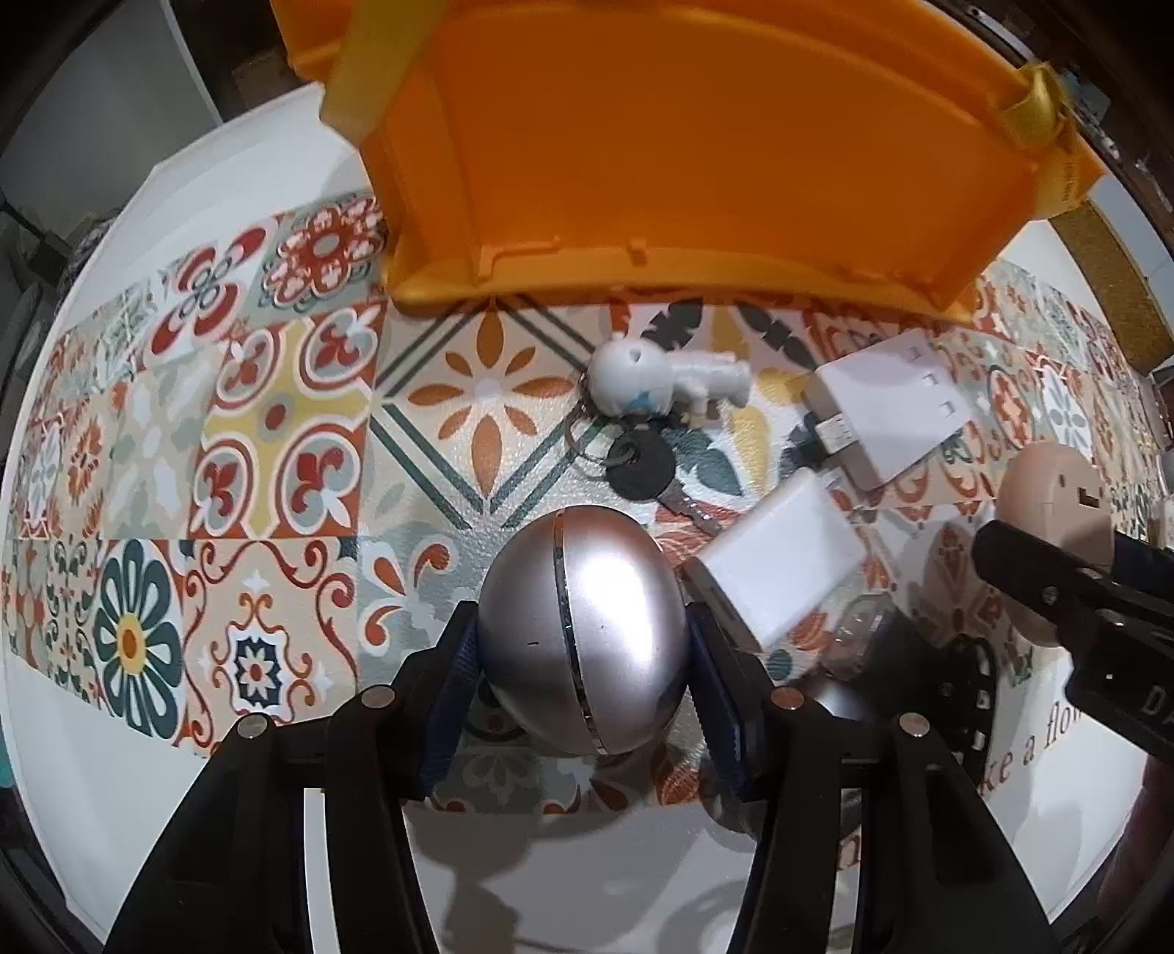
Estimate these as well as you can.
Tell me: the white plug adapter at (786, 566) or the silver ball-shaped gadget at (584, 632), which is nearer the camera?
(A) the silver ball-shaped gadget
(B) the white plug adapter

(A)

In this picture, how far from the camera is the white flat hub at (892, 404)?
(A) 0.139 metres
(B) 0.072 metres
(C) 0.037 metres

(A)

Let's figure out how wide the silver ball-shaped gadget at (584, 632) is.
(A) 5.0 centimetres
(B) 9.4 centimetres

(A)

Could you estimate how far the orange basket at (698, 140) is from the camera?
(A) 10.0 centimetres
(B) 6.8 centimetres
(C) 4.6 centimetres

(A)

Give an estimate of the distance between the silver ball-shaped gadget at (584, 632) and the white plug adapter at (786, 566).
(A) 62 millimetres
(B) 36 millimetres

(A)

